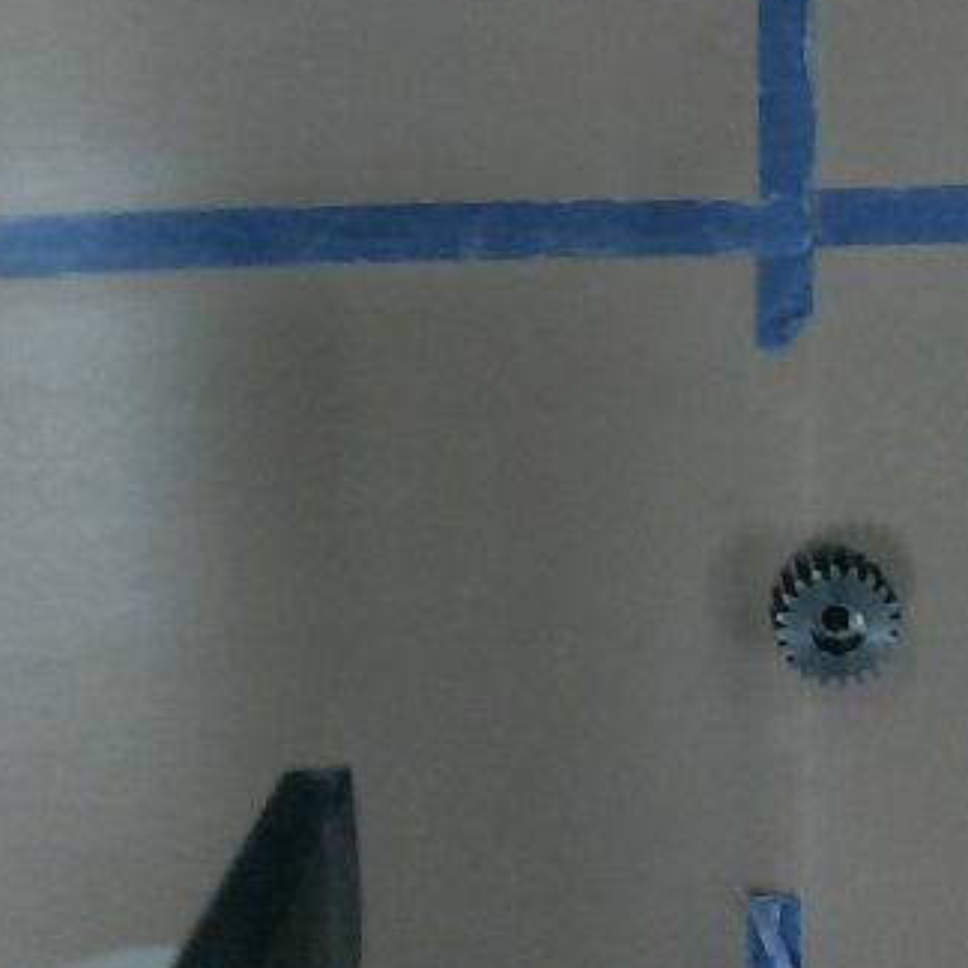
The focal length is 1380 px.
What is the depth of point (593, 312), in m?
0.22
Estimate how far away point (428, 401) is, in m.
0.22
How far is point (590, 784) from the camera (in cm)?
23.2
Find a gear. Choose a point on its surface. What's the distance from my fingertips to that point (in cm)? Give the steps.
Where the fingertips would meet: pixel (769, 791), depth ≈ 16.0 cm
Gear: pixel (838, 605), depth ≈ 22.4 cm
Forward = object depth - fingertip depth = 22.4 - 16.0 = 6.4 cm
Right of the fingertips ≈ 1.6 cm
Down from the fingertips ≈ -0.7 cm
Straight-line distance = sqrt(forward^2 + right^2 + down^2) = sqrt(6.4^2 + 1.6^2 + (-0.7)^2) = 6.6 cm
